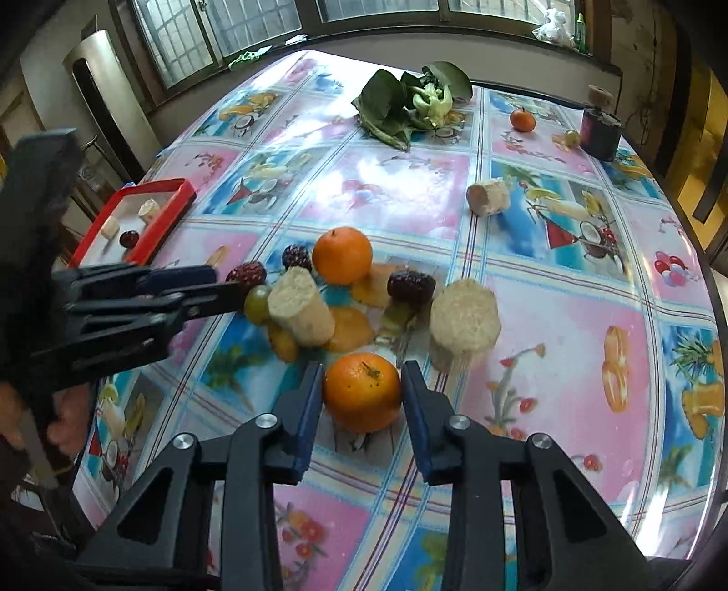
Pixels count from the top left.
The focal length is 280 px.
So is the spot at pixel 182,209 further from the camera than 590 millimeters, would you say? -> Nope
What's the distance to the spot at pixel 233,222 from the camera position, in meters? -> 0.237 meters
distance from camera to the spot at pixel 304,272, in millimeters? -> 139 millimeters
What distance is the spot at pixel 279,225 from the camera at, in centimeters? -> 21.8 centimeters
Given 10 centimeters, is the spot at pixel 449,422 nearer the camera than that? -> Yep
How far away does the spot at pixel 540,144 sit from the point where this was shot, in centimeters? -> 24.0 centimeters
